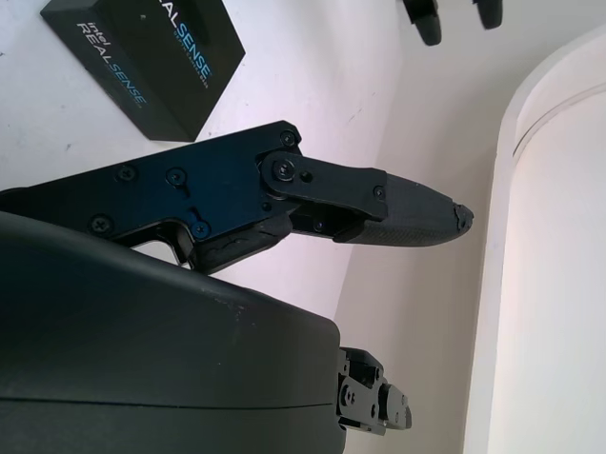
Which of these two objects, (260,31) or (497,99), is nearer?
(260,31)

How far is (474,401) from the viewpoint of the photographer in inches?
16.75

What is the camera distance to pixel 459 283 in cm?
63.2

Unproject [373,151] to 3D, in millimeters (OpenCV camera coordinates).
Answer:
(144, -152, 755)

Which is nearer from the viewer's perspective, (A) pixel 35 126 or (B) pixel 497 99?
(A) pixel 35 126

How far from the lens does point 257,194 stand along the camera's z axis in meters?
0.088

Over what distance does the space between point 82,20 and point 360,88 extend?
519 millimetres

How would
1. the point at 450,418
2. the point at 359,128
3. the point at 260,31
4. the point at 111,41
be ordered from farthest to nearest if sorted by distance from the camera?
1. the point at 359,128
2. the point at 450,418
3. the point at 260,31
4. the point at 111,41

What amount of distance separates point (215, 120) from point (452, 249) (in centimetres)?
49.8

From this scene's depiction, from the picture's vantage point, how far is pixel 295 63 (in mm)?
429

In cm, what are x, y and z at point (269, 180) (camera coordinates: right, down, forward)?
(-0.8, -1.1, 8.7)

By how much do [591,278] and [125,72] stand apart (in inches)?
26.42

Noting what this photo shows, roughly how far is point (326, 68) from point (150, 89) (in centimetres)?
34.3

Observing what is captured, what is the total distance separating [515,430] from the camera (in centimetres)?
51.7

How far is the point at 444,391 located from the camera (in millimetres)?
573

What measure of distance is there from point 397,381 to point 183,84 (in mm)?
548

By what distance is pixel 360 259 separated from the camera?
0.702m

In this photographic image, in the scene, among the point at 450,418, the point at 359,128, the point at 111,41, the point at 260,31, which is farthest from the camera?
the point at 359,128

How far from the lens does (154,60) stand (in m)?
0.211

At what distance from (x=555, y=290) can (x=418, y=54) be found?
22.91 inches

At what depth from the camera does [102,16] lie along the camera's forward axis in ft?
0.589

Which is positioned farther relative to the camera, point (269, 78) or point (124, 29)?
point (269, 78)

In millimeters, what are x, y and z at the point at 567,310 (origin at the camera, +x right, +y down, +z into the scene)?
(403, 128, 556)
